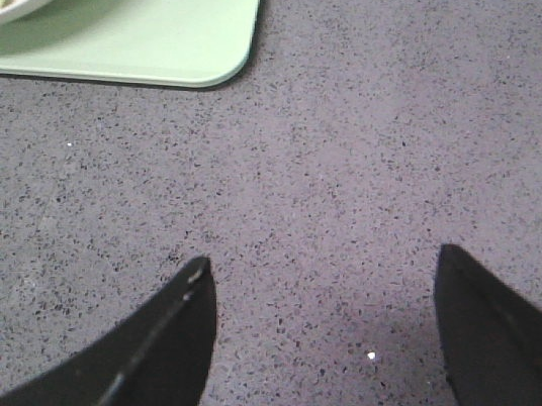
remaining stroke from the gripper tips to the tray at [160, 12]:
29 cm
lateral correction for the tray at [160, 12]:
left by 13 cm
